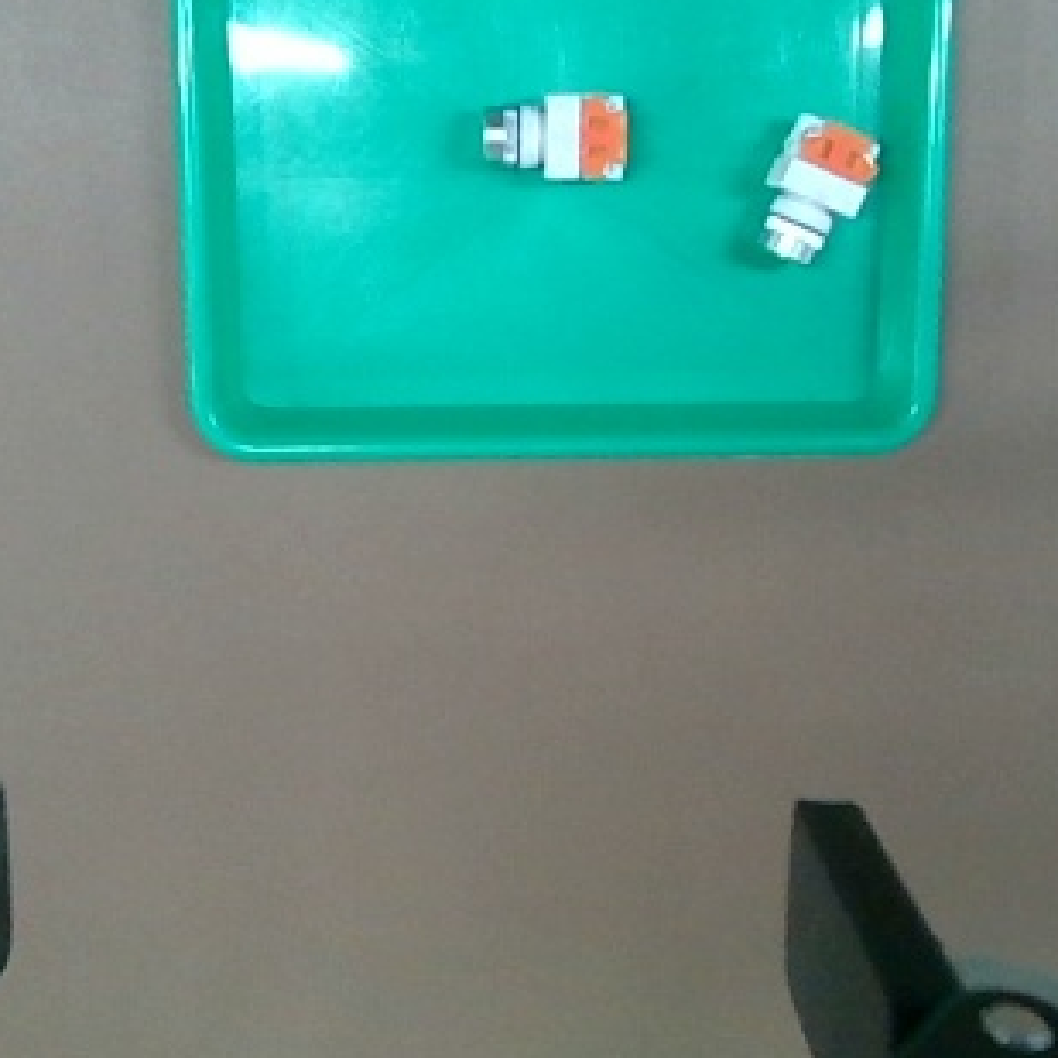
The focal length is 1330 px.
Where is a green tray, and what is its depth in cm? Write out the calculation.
Position in the image: (392, 292)
Edges: (184, 170), (944, 164)
Apparent size = √((944 - 184)² + (170 - 164)²) = 760 px
Actual size ≈ 33.4 cm
Distance = focal length · actual size / apparent size = 1330 · 33.4 / 760 = 58.5 cm
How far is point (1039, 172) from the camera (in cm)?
60.8
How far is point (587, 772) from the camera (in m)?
0.657
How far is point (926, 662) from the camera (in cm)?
64.9
